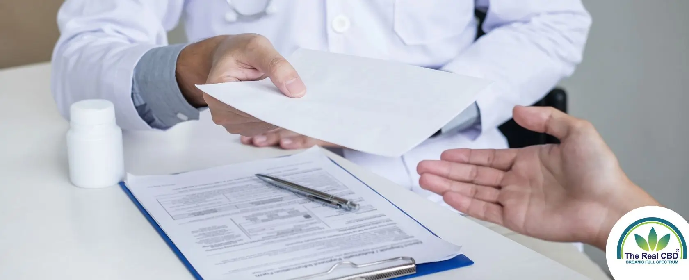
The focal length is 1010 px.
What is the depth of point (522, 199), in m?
1.155
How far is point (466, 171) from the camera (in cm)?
119.6
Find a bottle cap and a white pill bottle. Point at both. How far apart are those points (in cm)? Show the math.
Bottle cap: pixel (92, 112), depth ≈ 102.7 cm
White pill bottle: pixel (94, 144), depth ≈ 103.9 cm
Gap in the image plane ≈ 3.3 cm
Depth gap = 103.9 - 102.7 = 1.2 cm
Total distance = sqrt(gap in the image plane^2 + depth gap^2) = sqrt(3.3^2 + 1.2^2) = 3.5 cm
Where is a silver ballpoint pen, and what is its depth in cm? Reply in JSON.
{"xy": [311, 193], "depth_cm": 101.2}
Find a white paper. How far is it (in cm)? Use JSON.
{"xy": [358, 100], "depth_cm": 91.4}
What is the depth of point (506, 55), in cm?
133.2
